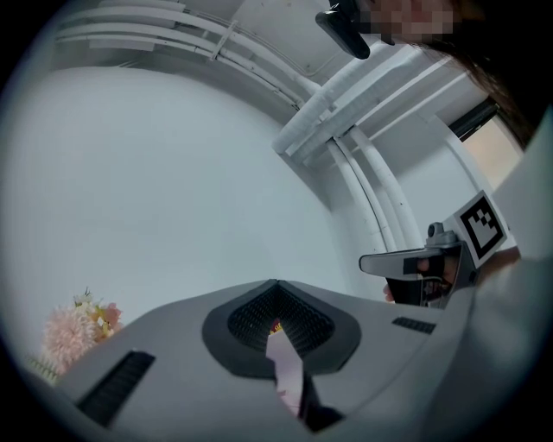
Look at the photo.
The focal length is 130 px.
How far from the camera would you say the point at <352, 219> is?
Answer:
92.6 cm.
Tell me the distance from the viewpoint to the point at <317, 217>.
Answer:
88.9 cm.
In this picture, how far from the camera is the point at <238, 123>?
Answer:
78.4 cm.
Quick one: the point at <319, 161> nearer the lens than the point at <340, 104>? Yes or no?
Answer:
No.
